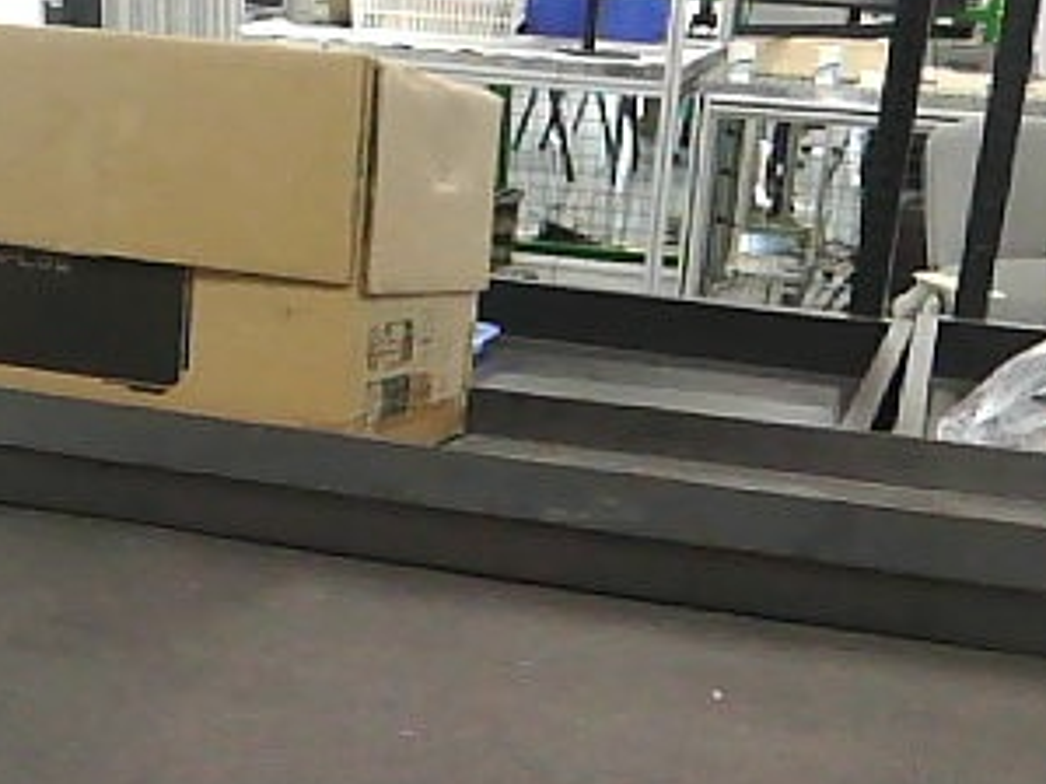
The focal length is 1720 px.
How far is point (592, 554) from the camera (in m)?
0.981
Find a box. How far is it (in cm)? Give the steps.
Pixel: (68, 211)
Edge pixels: (54, 393), (98, 31)
Span in the image = √((98 - 54)² + (393 - 31)²) = 365 px
Physical span ≈ 21.3 cm
Distance from the camera = focal length × physical span / span in the image = 1720 × 21.3 / 365 = 100.4 cm
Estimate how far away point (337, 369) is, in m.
1.013
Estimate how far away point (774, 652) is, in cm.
92.4
